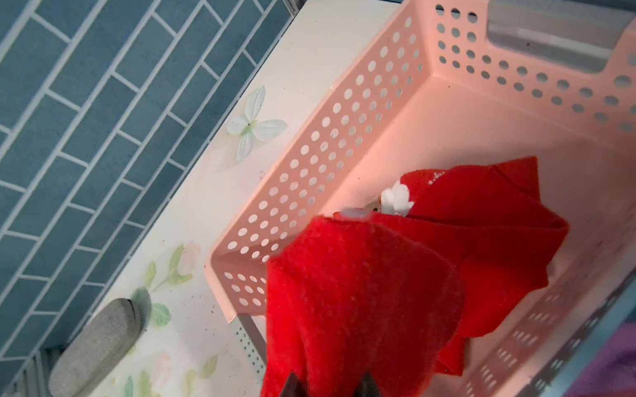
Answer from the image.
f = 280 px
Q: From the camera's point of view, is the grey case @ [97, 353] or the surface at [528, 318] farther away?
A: grey case @ [97, 353]
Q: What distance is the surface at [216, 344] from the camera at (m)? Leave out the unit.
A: 0.310
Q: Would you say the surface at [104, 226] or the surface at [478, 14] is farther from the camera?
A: surface at [104, 226]
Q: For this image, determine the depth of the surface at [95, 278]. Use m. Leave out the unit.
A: 0.487
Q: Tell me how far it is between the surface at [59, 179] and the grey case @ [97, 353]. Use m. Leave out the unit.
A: 0.228
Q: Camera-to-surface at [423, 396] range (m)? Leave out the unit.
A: 0.205
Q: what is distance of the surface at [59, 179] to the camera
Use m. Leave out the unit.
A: 0.394
